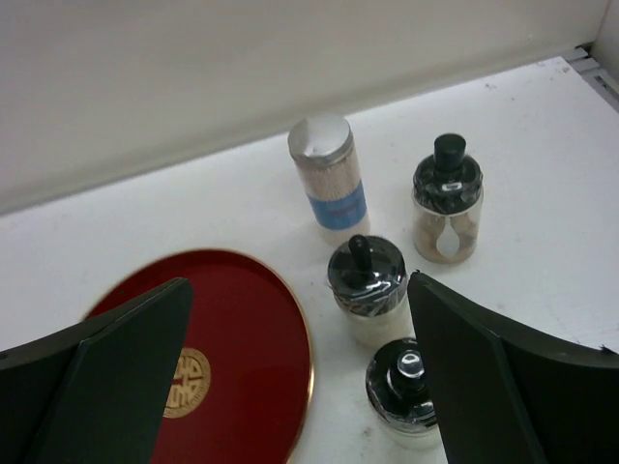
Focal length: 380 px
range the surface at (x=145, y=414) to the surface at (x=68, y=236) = 58 centimetres
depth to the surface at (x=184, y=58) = 50 centimetres
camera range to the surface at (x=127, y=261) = 52 centimetres
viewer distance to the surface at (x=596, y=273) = 36 centimetres
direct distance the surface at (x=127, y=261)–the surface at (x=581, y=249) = 54 centimetres
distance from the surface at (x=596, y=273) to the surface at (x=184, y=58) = 54 centimetres
